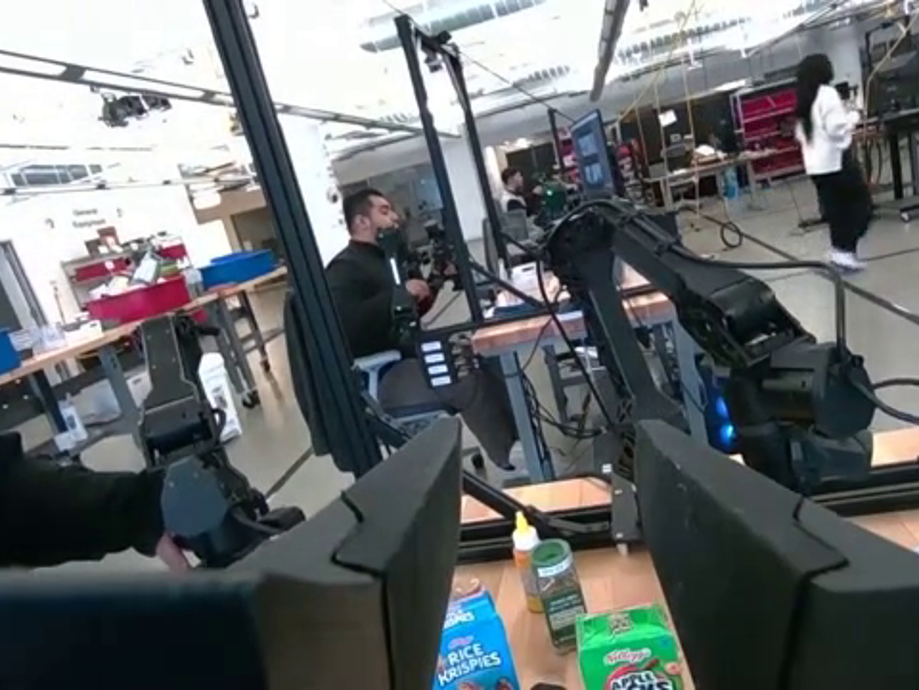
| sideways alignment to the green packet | Right: 8.6 cm. |
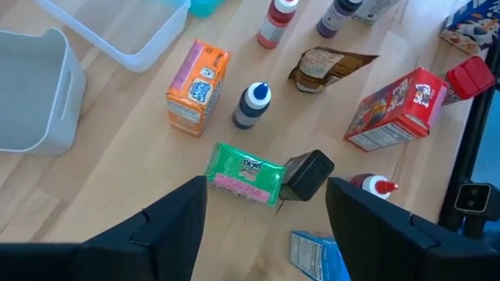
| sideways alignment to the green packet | Left: 1.0 cm. |
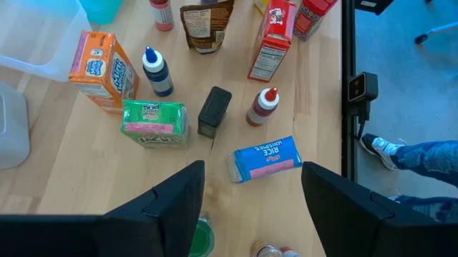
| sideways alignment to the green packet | Left: 9.8 cm. |
